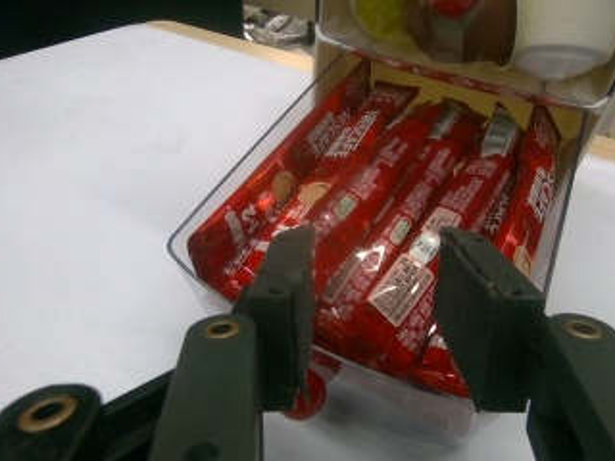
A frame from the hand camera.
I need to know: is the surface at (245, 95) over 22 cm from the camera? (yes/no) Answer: Yes.
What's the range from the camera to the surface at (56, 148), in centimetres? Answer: Roughly 30.1 cm.
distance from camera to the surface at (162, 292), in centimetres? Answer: It's about 21.0 cm away.
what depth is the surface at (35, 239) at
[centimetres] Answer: Looks like 23.4 cm.
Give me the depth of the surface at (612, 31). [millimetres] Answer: The depth is 136 mm.
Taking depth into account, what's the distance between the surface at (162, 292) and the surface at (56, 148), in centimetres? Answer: Just about 16.3 cm.
